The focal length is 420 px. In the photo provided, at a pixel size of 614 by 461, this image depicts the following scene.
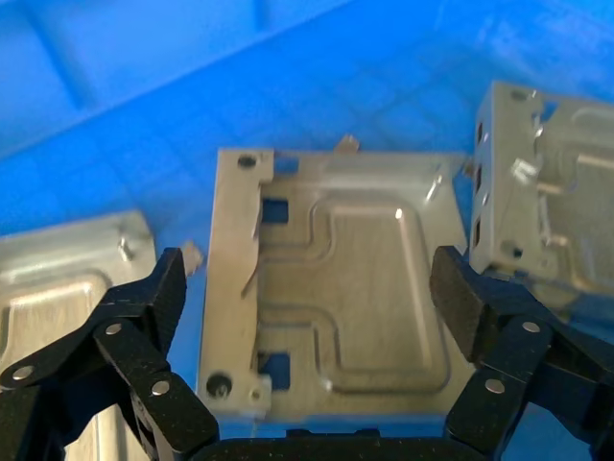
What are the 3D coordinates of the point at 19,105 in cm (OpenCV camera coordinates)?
(-14.2, -6.2, 19.6)

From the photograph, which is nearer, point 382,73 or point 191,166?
point 191,166

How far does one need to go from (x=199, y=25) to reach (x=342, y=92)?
0.09 meters

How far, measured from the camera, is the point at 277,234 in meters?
0.20

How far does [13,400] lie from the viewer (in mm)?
82

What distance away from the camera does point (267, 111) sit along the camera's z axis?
9.39 inches

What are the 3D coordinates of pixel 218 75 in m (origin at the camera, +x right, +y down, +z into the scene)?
(-0.054, -0.093, 0.249)

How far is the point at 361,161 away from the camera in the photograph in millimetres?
206

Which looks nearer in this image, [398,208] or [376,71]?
[398,208]

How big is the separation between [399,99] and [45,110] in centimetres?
19.7

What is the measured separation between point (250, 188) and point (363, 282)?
65mm

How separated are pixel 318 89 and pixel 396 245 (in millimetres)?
110

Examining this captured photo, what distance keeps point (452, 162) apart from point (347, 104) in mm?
72

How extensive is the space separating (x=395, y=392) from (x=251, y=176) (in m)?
0.11

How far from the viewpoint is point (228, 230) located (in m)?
0.18

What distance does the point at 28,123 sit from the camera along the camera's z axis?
0.20 metres

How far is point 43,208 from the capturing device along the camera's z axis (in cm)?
19.4

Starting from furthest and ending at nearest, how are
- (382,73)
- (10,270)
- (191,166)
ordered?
(382,73)
(191,166)
(10,270)

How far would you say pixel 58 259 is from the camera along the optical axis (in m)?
0.18

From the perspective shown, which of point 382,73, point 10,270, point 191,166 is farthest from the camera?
point 382,73

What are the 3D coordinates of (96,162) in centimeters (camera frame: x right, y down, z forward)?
(-11.0, -3.5, 21.0)

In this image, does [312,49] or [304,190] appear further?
[312,49]

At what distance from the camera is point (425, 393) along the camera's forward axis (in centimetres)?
16.7
